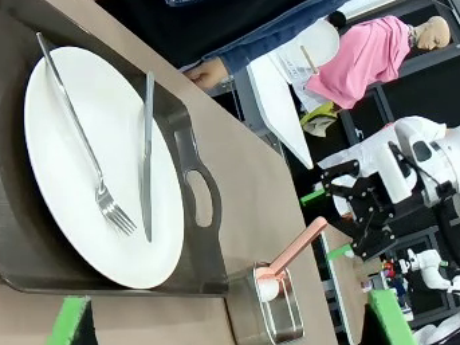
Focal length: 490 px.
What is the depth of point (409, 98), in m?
4.513
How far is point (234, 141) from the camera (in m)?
0.969
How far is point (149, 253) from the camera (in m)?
0.494
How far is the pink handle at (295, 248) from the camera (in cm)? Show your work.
True size ≈ 11.5 cm
Edge pixels: (269, 275), (325, 219)
Size in the image = √((325 - 269)² + (275 - 219)²) = 79 px
Distance from the camera = focal length × true size / size in the image = 490 × 11.5 / 79 = 71.3 cm
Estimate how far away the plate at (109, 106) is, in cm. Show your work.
True size ≈ 24.7 cm
Edge pixels: (52, 52), (155, 285)
Size in the image = √((155 - 52)² + (285 - 52)²) = 255 px
Distance from the camera = focal length × true size / size in the image = 490 × 24.7 / 255 = 47.5 cm
